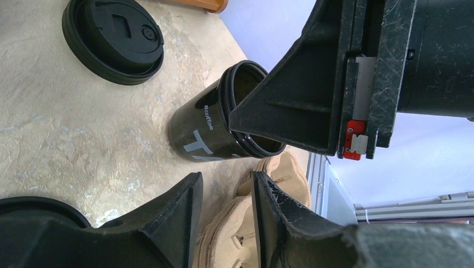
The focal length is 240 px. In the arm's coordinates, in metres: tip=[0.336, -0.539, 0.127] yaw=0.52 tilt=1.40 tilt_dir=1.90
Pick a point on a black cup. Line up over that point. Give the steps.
Black cup: at (204, 142)
Going straight down, the gripper lands at: (138, 202)
Gap right in the picture ≈ 0.024 m
Gap up in the picture ≈ 0.051 m
Picture right, in the arm's axes = (cos(yaw), sin(yaw)) = (cos(0.52), sin(0.52)) = (0.868, 0.497)
Picture up, in the arm's axes = (-sin(yaw), cos(yaw)) = (-0.497, 0.868)
Move = gap right · picture right + gap up · picture up = 0.024 · (0.868, 0.497) + 0.051 · (-0.497, 0.868) = (-0.005, 0.056) m
Goal = tip + move = (0.336, -0.539) + (-0.005, 0.056) = (0.331, -0.483) m
Distance to move = √((-0.005)² + 0.056²) = 0.056 m
Lined up before moving (within 0.02 m)? 0.056 ≥ 0.02, so no
